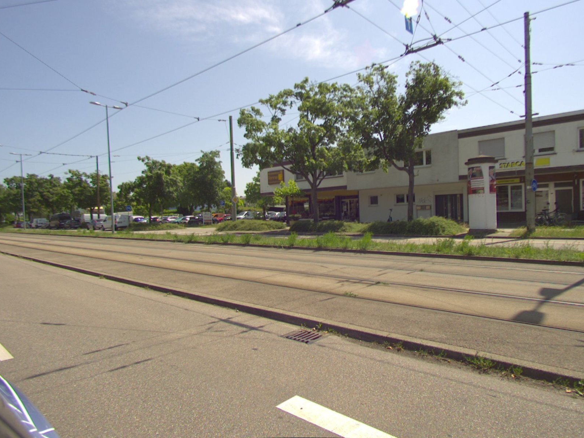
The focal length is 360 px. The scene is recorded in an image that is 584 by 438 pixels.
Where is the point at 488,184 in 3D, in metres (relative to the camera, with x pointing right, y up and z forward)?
(10.52, 1.79, 19.12)

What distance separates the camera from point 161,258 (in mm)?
13788

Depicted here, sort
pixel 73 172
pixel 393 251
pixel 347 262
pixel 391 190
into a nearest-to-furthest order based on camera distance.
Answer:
pixel 347 262 < pixel 393 251 < pixel 391 190 < pixel 73 172

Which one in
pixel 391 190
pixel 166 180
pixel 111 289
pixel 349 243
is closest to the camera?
pixel 111 289

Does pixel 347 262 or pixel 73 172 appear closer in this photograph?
pixel 347 262

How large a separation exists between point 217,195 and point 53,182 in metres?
45.3

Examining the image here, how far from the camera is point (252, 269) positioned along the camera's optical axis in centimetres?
1010

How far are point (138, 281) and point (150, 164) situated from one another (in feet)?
139

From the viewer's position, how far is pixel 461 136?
86.6ft

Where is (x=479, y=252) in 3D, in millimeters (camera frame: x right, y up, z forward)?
(5251, -899, 9979)

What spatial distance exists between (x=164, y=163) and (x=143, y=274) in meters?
40.9

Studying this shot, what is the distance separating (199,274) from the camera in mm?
9570

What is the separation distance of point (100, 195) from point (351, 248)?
5719cm

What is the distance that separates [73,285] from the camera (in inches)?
357

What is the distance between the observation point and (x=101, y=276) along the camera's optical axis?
33.0 feet

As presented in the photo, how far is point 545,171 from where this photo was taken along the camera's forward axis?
23.0 meters

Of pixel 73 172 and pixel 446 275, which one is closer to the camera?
pixel 446 275

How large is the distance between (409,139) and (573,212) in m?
12.3

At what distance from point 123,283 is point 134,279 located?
28 centimetres

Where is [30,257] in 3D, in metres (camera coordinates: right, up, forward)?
(-11.38, -1.61, 16.36)

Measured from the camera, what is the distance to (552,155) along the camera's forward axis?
22.7 metres

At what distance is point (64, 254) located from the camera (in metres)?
17.3

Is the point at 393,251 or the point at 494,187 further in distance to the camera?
the point at 494,187
